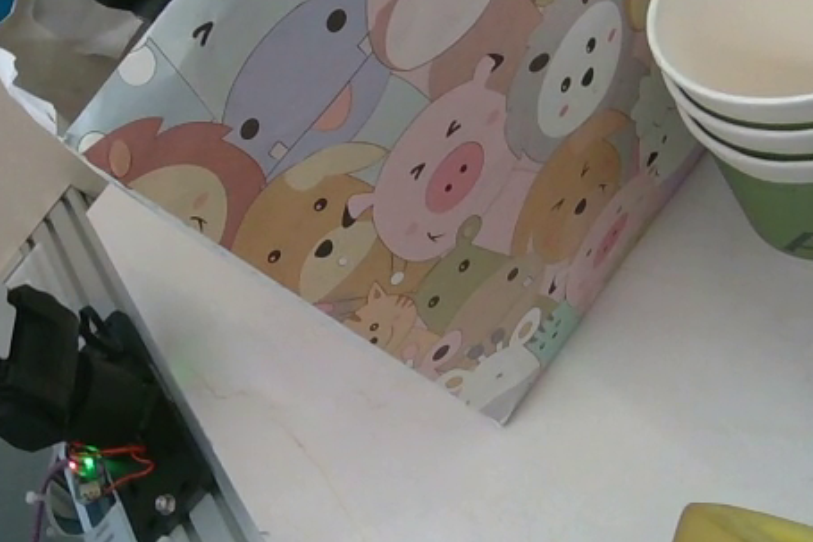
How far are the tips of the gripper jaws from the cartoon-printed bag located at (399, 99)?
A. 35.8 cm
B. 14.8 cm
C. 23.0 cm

B

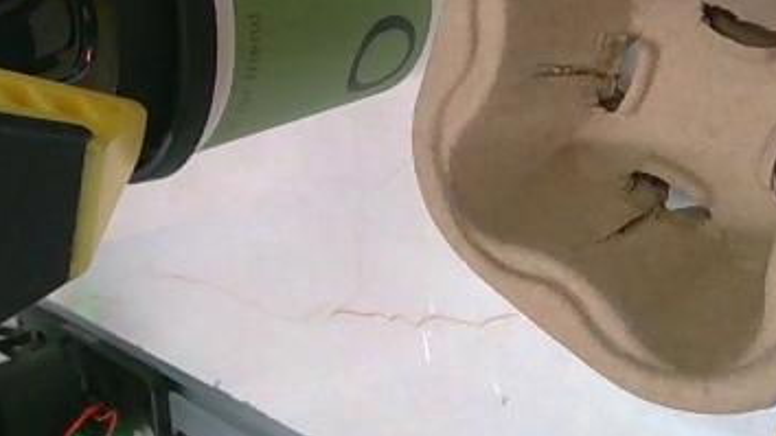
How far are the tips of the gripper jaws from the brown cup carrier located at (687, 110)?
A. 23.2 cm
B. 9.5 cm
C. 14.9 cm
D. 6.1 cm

C

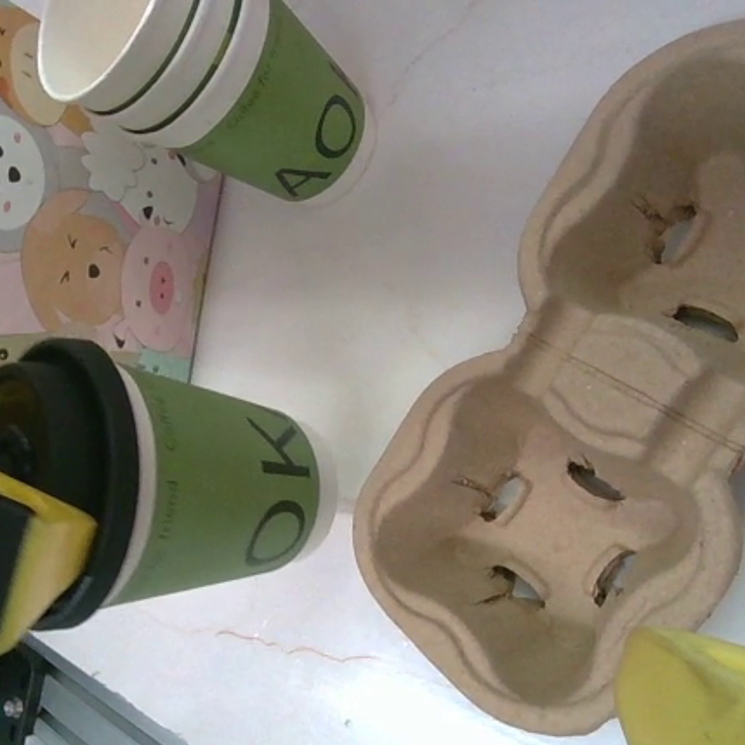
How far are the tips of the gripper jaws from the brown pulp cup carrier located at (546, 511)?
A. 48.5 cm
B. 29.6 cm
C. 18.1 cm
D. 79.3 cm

C

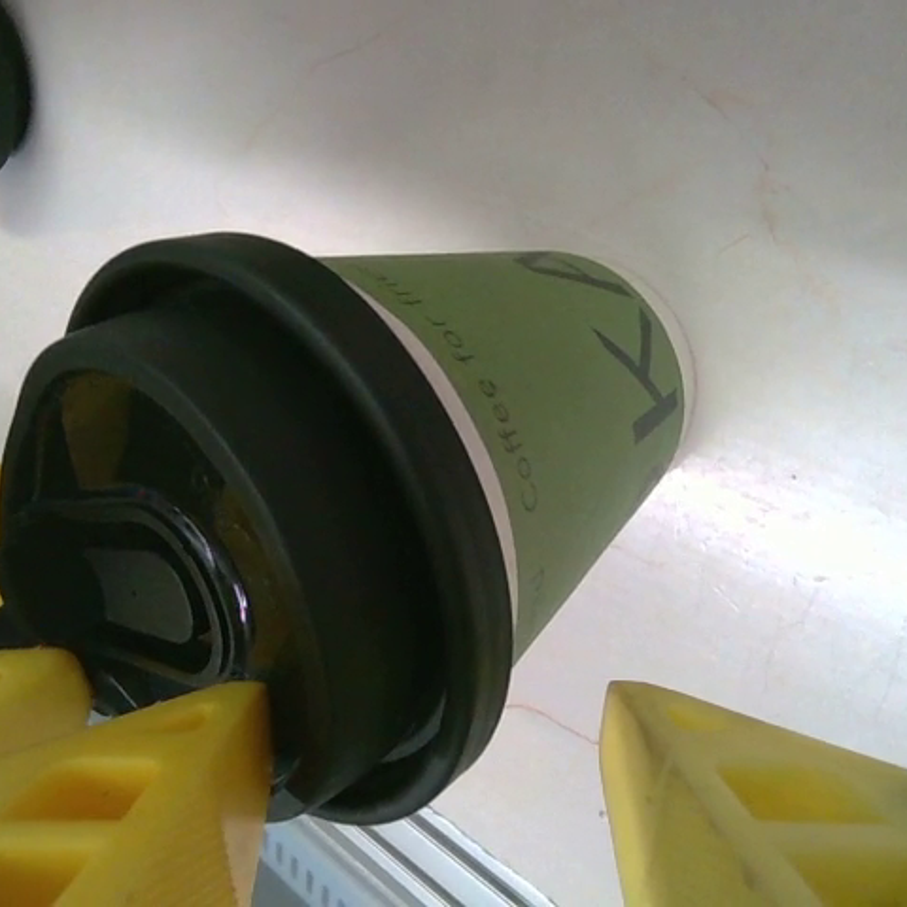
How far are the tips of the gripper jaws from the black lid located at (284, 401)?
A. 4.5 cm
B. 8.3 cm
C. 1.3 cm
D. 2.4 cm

A

